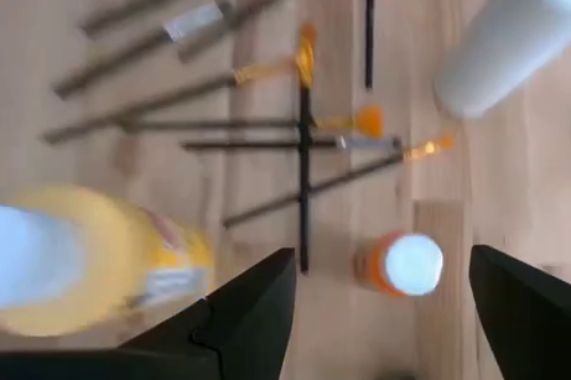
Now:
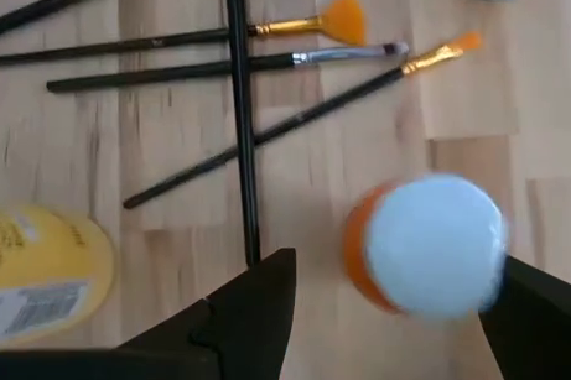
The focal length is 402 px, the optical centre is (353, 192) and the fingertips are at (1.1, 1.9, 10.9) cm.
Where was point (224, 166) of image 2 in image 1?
[287, 205]
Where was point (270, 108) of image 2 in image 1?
[318, 172]
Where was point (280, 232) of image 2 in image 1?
[317, 251]
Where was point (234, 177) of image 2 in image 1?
[294, 213]
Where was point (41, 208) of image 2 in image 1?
[174, 222]
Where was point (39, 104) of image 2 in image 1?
[174, 155]
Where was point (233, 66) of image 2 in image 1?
[301, 144]
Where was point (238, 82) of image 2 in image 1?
[302, 155]
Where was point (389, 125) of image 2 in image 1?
[392, 189]
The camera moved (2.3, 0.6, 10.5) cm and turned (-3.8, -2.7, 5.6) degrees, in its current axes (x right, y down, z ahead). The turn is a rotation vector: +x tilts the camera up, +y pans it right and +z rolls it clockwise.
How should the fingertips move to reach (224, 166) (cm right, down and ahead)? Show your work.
In image 1: (287, 205)
Lens distortion: small
Corrected for the turn = (287, 205) rotated by (3.8, 2.7, -5.6) degrees = (307, 184)
Disparity in x = 307 − 224 = 83 px
Pixels from centre = 307 − 353 = -46 px
Depth = (focal length × move right − pixels from centre × move ahead) / disparity = (402 × 2.3 − (-46) × 10.5) / 83 = (924.6 − (-483)) / 83 = 1407.6 / 83 = 17.0 cm
Right of the camera = (x − centre x) × depth / focal length = (224 − 353) × 17.0 / 402 = -5.5 cm
Down from the camera = (y − centre y) × depth / focal length = (166 − 192) × 17.0 / 402 = -1.1 cm
From the fingertips = (right, down, depth) − fingertips = (-5.5, -1.1, 17.0) − (1.1, 1.9, 10.9) = (-6.6, -3.0, 6.1) cm
Would closing now pinch that exact spot? no
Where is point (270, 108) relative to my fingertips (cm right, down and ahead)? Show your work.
In image 1: (318, 172)
Lens distortion: small
Corrected for the turn = (318, 172) rotated by (3.8, 2.7, -5.6) degrees = (334, 148)
Disparity in x = 334 − 270 = 64 px
Pixels from centre = 334 − 353 = -19 px
Depth = (focal length × move right − pixels from centre × move ahead) / disparity = (402 × 2.3 − (-19) × 10.5) / 64 = (924.6 − (-199.5)) / 64 = 1124.1 / 64 = 17.6 cm
Right of the camera = (x − centre x) × depth / focal length = (270 − 353) × 17.6 / 402 = -3.6 cm
Down from the camera = (y − centre y) × depth / focal length = (108 − 192) × 17.6 / 402 = -3.7 cm
From the fingertips = (right, down, depth) − fingertips = (-3.6, -3.7, 17.6) − (1.1, 1.9, 10.9) = (-4.7, -5.6, 6.7) cm
Would closing now pinch that exact spot? no
